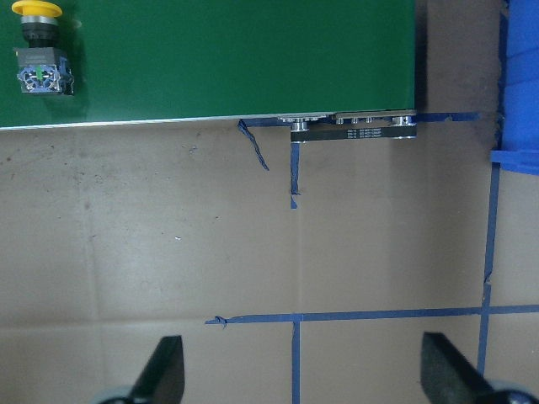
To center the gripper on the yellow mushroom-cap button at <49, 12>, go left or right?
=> left
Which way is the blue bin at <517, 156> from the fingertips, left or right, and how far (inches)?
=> right 9.6 inches
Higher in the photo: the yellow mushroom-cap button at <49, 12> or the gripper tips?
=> the yellow mushroom-cap button at <49, 12>
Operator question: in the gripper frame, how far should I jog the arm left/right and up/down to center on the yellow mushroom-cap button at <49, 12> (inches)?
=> left 8.4 inches, up 8.1 inches
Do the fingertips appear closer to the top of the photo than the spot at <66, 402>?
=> yes
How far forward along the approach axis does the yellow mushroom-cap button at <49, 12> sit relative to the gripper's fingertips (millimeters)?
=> 215 millimeters
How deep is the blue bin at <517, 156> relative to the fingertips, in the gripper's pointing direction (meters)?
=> 0.259 meters
